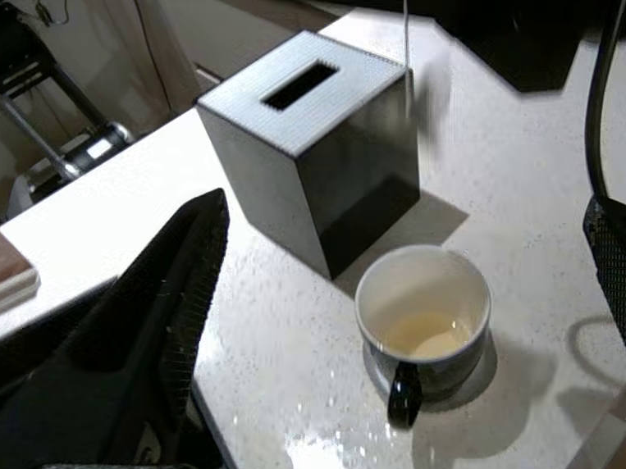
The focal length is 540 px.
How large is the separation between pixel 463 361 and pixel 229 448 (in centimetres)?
19.6

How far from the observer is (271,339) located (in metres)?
0.469

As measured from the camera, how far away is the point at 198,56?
5.034 feet

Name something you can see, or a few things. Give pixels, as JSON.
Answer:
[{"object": "tea bag", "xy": [433, 99]}, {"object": "little yellowish water", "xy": [424, 334]}]

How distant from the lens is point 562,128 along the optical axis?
55.6cm

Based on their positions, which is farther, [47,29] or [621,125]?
[47,29]

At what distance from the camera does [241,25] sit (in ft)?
3.976

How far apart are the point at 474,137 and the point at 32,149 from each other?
1802mm

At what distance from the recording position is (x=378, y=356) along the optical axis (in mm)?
345

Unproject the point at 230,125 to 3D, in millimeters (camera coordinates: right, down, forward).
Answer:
(-64, -86, 429)

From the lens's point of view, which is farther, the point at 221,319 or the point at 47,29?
the point at 47,29

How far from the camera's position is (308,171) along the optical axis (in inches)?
15.72

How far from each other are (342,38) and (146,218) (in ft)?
1.241

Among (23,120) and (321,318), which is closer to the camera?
(321,318)

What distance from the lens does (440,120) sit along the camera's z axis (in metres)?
0.605

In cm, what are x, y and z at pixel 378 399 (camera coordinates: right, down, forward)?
(5.2, 12.8, 41.2)

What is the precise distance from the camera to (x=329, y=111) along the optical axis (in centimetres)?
40.7

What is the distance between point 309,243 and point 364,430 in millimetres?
162
